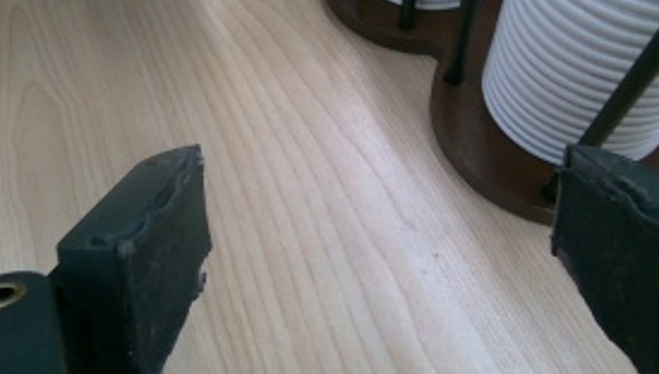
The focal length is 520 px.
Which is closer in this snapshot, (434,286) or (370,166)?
(434,286)

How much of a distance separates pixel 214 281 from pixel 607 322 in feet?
0.471

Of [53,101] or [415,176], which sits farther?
[53,101]

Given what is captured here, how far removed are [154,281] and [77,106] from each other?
0.198 m

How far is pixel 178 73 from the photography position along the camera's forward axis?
24.8 cm

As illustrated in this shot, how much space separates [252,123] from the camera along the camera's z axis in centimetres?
23.1

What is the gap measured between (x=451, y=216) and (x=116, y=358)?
154 millimetres

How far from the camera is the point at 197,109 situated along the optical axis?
0.237 metres

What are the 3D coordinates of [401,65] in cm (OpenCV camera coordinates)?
(3.4, -5.7, 24.1)

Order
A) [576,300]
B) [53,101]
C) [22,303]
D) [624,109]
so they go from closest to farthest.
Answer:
[22,303] < [624,109] < [576,300] < [53,101]

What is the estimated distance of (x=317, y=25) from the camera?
0.843 feet

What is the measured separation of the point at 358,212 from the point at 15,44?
0.200 meters

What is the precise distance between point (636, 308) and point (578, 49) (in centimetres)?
9.9

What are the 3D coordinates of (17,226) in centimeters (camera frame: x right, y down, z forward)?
(-12.6, 1.6, 21.4)

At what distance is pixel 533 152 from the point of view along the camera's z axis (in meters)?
0.200

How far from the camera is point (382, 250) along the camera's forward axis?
200 mm

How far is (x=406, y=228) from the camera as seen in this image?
0.203 meters

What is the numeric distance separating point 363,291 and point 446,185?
0.055 m

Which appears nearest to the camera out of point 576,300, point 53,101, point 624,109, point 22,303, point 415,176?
point 22,303

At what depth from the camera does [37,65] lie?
256 millimetres

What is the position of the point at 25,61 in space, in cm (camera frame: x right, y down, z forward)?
(-15.2, -6.3, 25.8)

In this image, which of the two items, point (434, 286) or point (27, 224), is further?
point (27, 224)

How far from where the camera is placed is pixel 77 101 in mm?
243
